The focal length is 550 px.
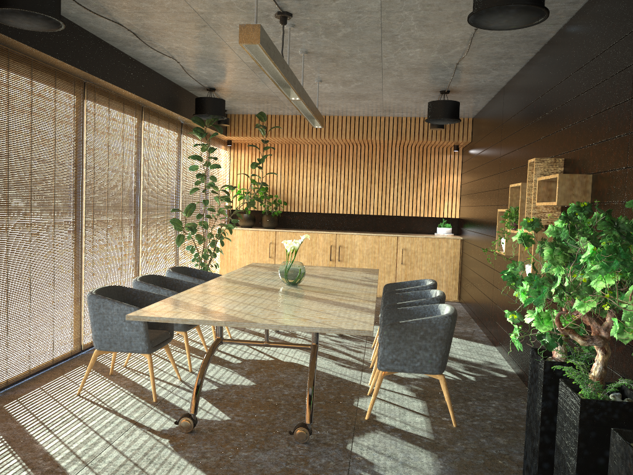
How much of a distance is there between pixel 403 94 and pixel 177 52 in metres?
3.48

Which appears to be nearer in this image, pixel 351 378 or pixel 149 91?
pixel 351 378

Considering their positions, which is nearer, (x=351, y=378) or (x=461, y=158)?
(x=351, y=378)

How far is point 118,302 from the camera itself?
4.85 metres

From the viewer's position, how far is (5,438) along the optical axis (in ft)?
13.2

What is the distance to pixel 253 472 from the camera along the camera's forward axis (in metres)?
3.65

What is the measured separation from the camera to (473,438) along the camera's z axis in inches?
170

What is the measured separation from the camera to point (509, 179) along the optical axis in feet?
22.5

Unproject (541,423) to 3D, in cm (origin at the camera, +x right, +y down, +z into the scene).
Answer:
(139, 114, 338)

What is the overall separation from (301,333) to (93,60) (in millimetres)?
4280

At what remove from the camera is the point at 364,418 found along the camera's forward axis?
4.65 m

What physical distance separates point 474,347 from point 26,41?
6063mm

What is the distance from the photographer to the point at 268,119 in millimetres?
10518

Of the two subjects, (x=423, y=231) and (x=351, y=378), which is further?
(x=423, y=231)

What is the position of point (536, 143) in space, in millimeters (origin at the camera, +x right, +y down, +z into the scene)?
(2279, -975, 5670)

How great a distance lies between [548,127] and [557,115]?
264 millimetres

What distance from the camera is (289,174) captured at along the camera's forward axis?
11666mm

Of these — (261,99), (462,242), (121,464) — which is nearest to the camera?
(121,464)

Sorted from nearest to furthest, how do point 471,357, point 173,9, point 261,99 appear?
point 173,9
point 471,357
point 261,99

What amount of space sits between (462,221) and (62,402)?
8.15 m

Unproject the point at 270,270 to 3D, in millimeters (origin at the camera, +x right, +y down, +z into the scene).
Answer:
(-594, 426, 7067)

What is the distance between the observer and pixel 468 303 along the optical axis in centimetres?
958

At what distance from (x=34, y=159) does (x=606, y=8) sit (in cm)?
506
